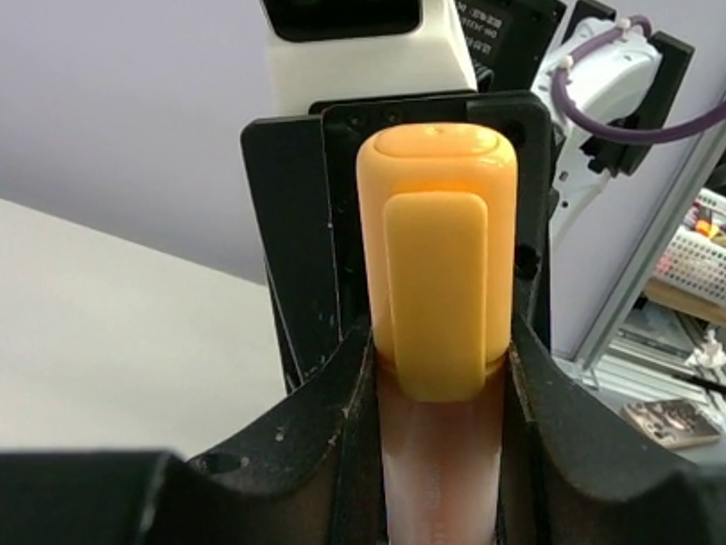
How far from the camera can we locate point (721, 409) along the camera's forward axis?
0.975 m

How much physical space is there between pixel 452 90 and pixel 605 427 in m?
0.134

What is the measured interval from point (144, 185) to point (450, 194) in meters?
0.846

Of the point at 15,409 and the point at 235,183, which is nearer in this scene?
the point at 15,409

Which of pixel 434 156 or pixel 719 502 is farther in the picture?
pixel 434 156

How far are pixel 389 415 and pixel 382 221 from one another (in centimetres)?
4.1

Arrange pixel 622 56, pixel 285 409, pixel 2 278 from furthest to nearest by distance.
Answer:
pixel 2 278 → pixel 622 56 → pixel 285 409

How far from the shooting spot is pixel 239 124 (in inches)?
33.46

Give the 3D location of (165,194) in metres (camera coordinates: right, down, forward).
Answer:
(-0.240, -0.097, 0.900)

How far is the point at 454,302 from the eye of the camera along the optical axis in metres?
0.113

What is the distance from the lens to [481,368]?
0.396ft

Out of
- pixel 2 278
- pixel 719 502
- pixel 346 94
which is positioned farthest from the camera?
pixel 2 278

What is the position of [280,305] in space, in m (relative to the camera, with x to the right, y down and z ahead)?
(-0.021, 0.009, 0.191)

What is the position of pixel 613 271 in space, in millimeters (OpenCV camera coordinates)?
(331, -1, 897)

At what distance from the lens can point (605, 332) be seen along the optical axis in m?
0.930

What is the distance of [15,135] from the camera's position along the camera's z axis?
2.887 feet

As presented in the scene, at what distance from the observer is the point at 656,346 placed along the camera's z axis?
1.079 meters

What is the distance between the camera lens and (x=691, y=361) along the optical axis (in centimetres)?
106.8

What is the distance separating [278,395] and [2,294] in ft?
0.908

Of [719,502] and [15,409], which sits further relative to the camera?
[15,409]

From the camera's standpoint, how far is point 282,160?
187 mm

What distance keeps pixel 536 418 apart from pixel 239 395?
628 millimetres
